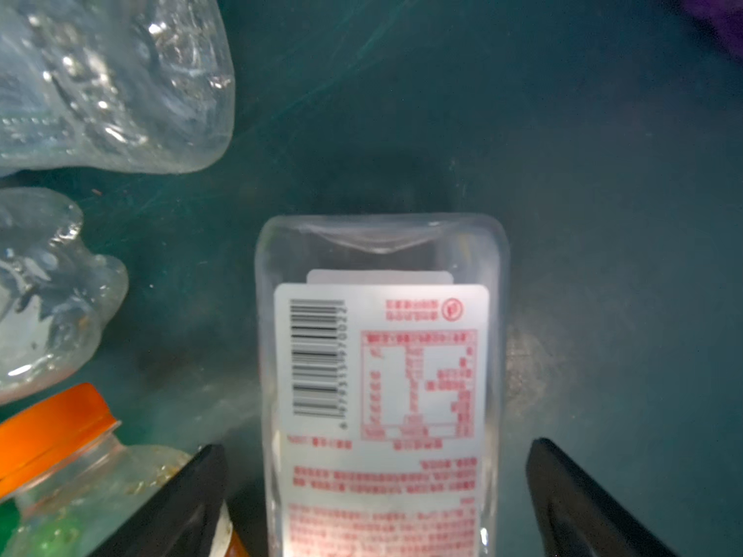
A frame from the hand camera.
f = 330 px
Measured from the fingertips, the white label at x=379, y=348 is 1.4 inches away.
